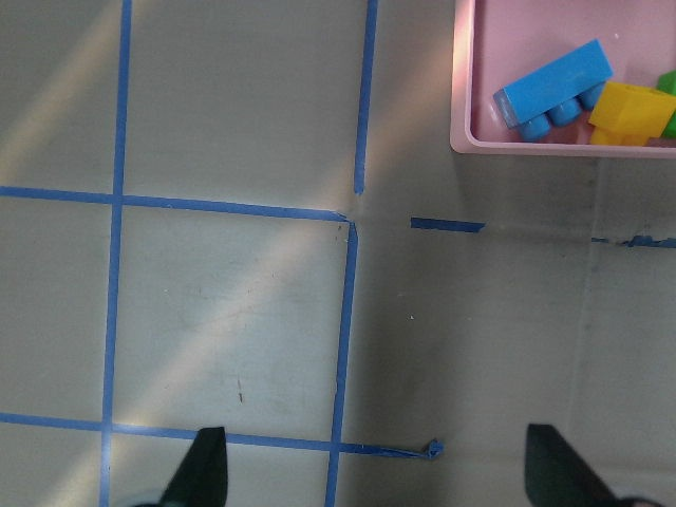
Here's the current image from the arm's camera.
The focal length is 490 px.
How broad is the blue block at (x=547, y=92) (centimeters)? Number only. 5.7
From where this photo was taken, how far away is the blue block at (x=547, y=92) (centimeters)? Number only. 45.1
